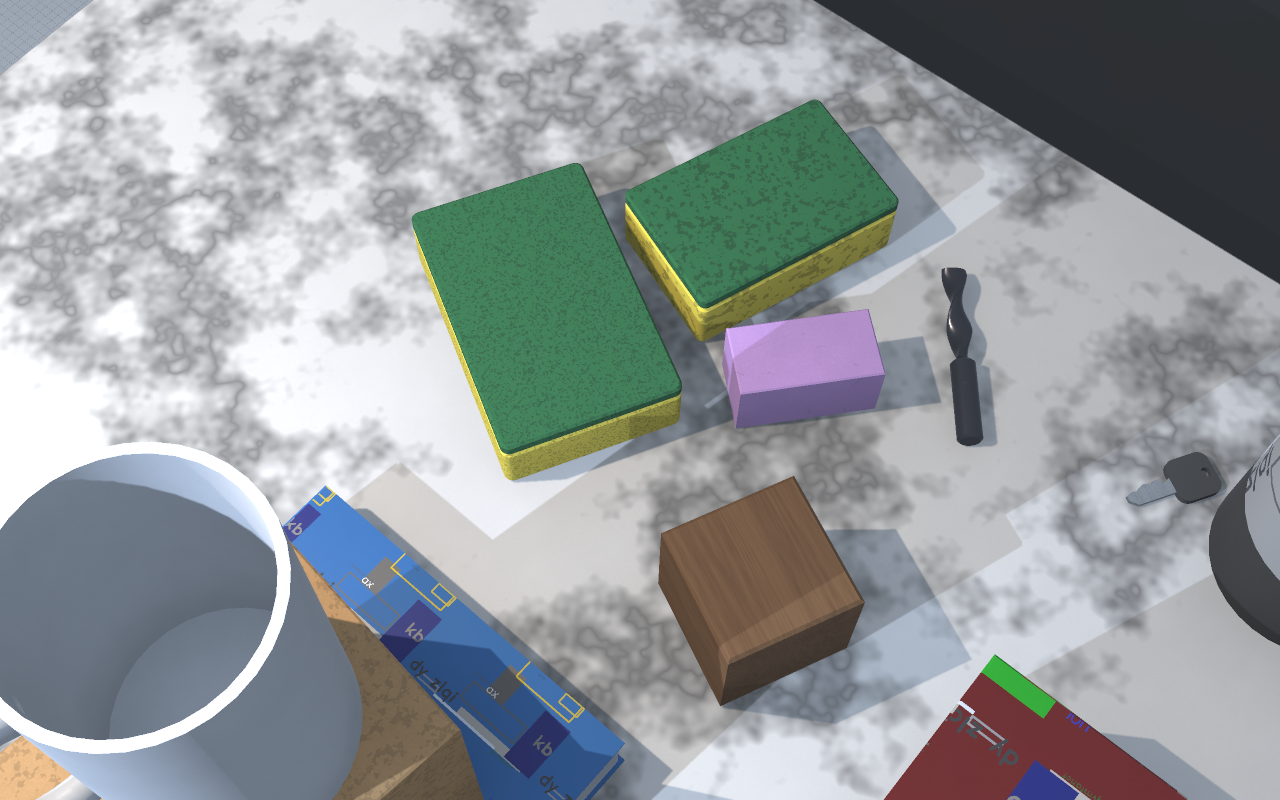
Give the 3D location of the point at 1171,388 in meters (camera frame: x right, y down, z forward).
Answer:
(0.213, -0.005, 0.638)

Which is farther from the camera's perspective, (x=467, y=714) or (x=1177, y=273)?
(x=1177, y=273)

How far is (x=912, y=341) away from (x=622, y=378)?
126 millimetres

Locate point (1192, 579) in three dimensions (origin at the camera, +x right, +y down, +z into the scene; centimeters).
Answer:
(20.9, 6.8, 60.1)

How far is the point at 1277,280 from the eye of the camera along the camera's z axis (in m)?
1.097

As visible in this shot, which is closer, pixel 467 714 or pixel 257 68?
pixel 467 714

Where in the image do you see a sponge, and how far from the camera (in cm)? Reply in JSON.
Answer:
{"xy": [547, 320], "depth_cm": 61.4}

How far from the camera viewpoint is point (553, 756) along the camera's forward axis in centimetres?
54.4

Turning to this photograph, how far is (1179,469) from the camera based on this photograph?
2.030ft

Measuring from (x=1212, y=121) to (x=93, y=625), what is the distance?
83.1 cm

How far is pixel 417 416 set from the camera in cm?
62.9

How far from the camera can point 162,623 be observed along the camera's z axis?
458 millimetres

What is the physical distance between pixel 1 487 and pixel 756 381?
294 mm

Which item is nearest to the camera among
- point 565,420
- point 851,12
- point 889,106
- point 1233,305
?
point 565,420

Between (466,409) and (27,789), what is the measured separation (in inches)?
9.29

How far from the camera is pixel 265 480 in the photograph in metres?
0.616

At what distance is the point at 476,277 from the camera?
622 millimetres

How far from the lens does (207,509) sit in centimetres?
40.0
